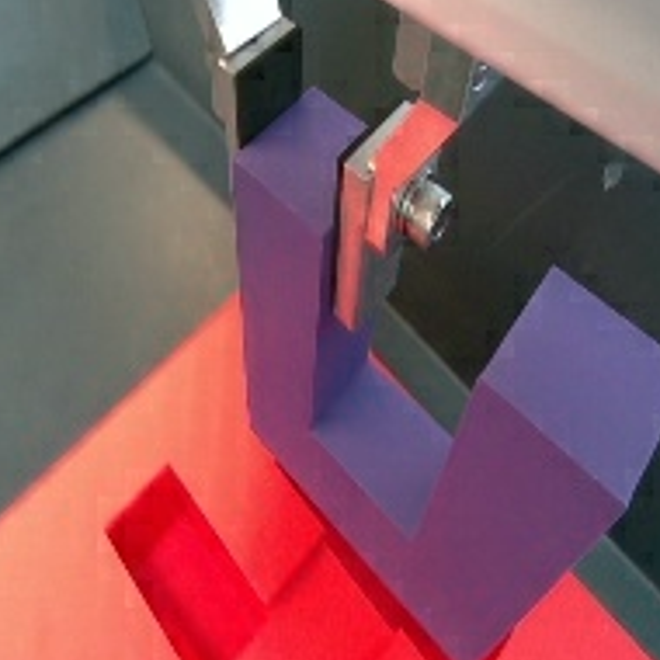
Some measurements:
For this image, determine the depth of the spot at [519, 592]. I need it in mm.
138 mm
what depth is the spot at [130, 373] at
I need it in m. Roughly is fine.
0.31 m
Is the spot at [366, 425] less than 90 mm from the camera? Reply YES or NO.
NO
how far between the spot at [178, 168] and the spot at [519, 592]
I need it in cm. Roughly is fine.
32 cm
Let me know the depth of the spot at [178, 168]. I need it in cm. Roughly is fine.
38 cm
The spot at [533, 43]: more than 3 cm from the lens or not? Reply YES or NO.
YES
